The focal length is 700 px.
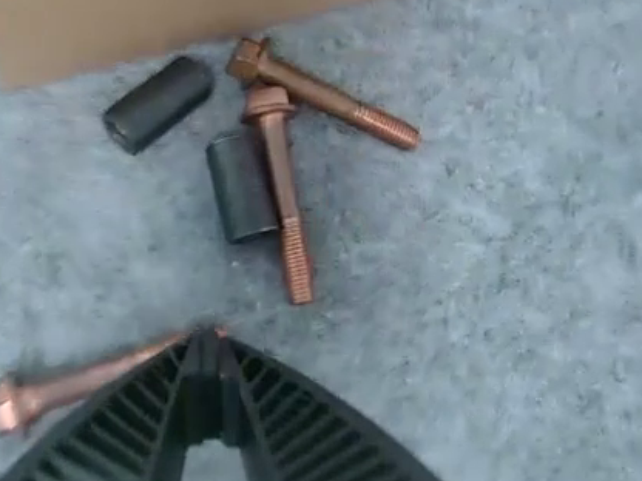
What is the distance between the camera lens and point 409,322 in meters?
0.255

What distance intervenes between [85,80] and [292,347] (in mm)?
117

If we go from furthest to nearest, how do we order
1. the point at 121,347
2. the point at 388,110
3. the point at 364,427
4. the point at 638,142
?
the point at 638,142, the point at 388,110, the point at 121,347, the point at 364,427

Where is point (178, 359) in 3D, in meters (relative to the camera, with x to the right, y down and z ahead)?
(-0.024, 0.020, 0.117)

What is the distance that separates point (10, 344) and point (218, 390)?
128mm

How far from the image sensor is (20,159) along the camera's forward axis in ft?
0.732

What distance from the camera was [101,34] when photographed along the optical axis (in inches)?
8.43

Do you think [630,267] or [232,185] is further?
[630,267]

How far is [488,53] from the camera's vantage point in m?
0.288

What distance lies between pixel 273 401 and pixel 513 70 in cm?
22.2

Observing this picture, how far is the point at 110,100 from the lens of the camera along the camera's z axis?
0.237 metres

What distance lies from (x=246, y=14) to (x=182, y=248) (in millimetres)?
85

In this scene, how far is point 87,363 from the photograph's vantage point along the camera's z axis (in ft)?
0.712

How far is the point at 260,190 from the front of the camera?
23.2 cm

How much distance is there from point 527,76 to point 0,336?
0.222 m

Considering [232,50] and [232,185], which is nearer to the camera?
[232,185]

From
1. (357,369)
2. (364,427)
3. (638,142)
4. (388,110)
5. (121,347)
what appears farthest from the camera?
(638,142)

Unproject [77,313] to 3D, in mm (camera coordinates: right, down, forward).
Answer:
(-78, 24, 219)

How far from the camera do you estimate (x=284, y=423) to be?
0.337 feet

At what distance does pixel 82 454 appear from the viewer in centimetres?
8.9

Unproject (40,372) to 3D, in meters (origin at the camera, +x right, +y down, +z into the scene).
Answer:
(-0.088, 0.041, 0.213)

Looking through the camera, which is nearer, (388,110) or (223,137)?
(223,137)

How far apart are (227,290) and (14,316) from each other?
0.226ft
